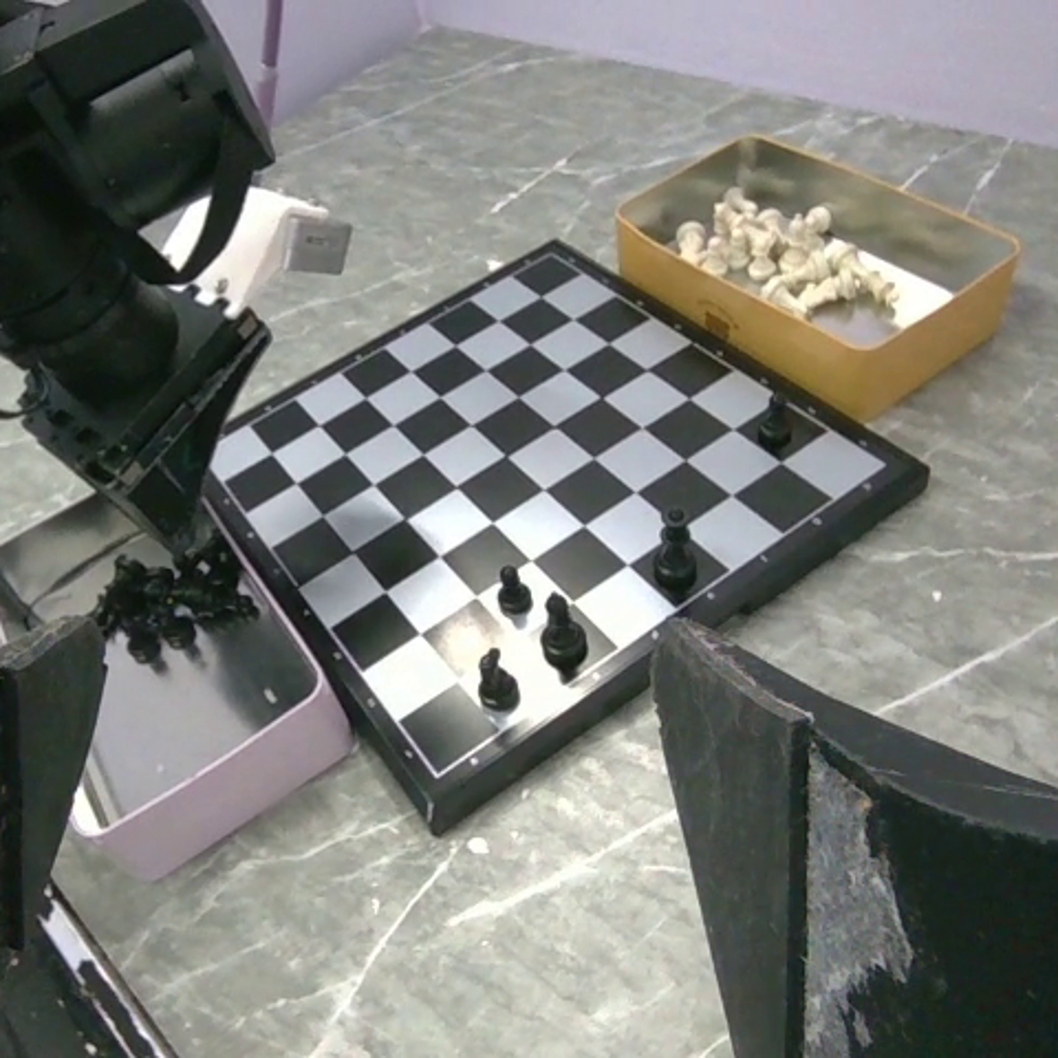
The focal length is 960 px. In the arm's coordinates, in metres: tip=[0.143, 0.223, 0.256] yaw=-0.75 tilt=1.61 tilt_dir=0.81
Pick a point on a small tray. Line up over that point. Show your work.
Small tray: at (177, 732)
Spot straight below the gripper: (544, 1054)
Gap right in the picture: about -0.160 m
Gap up in the picture: about 0.144 m
Picture right, in the arm's axes = (cos(yaw), sin(yaw)) = (cos(-0.75), sin(-0.75)) = (0.732, -0.682)
Picture up, in the arm's axes = (-sin(yaw), cos(yaw)) = (0.682, 0.732)
Move = gap right * picture right + gap up * picture up = -0.160 * (0.732, -0.682) + 0.144 * (0.682, 0.732) = (-0.019, 0.215) m
New position = tip + move = (0.143, 0.223) + (-0.019, 0.215) = (0.124, 0.438) m
Length of the move = sqrt((-0.019)^2 + 0.215^2) = 0.216 m
Lined up already (within 0.02 m)? 0.216 >= 0.02, so no
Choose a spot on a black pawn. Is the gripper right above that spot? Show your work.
Black pawn: at (567, 640)
Spot straight below the gripper: (544, 1054)
Gap right in the picture: about 0.026 m
Gap up in the picture: about 0.154 m
Picture right, in the arm's axes = (cos(yaw), sin(yaw)) = (cos(-0.75), sin(-0.75)) = (0.732, -0.682)
Picture up, in the arm's axes = (-sin(yaw), cos(yaw)) = (0.682, 0.732)
Move = gap right * picture right + gap up * picture up = 0.026 * (0.732, -0.682) + 0.154 * (0.682, 0.732) = (0.124, 0.095) m
New position = tip + move = (0.143, 0.223) + (0.124, 0.095) = (0.267, 0.318) m
Length of the move = sqrt(0.124^2 + 0.095^2) = 0.156 m
Lined up (within 0.02 m)? 0.156 >= 0.02, so no
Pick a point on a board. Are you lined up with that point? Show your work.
Board: at (494, 441)
Spot straight below the gripper: (544, 1054)
Gap right in the picture: about 0.001 m
Gap up in the picture: about 0.288 m
Picture right, in the arm's axes = (cos(yaw), sin(yaw)) = (cos(-0.75), sin(-0.75)) = (0.732, -0.682)
Picture up, in the arm's axes = (-sin(yaw), cos(yaw)) = (0.682, 0.732)
Move = gap right * picture right + gap up * picture up = 0.001 * (0.732, -0.682) + 0.288 * (0.682, 0.732) = (0.197, 0.210) m
New position = tip + move = (0.143, 0.223) + (0.197, 0.210) = (0.340, 0.433) m
Length of the move = sqrt(0.197^2 + 0.210^2) = 0.288 m
Lined up (within 0.02 m)? 0.288 >= 0.02, so no
